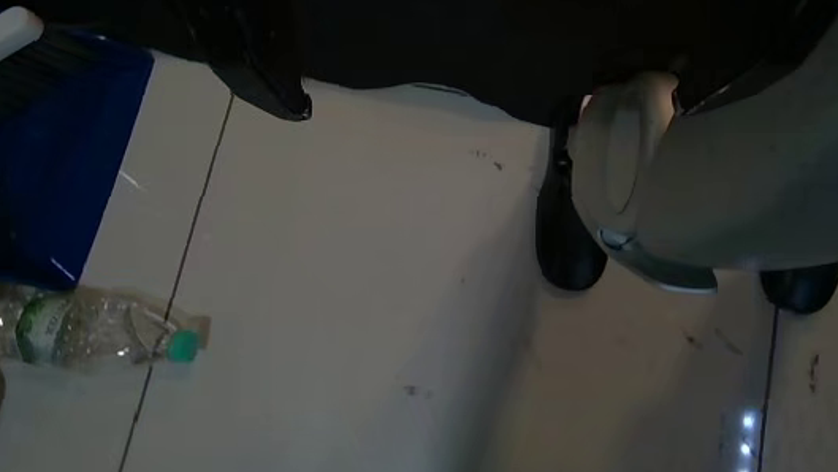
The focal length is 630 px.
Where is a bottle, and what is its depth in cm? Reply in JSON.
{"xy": [86, 330], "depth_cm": 58.2}
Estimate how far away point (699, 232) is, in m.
0.213
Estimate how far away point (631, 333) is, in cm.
57.8
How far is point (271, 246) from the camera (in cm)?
62.0
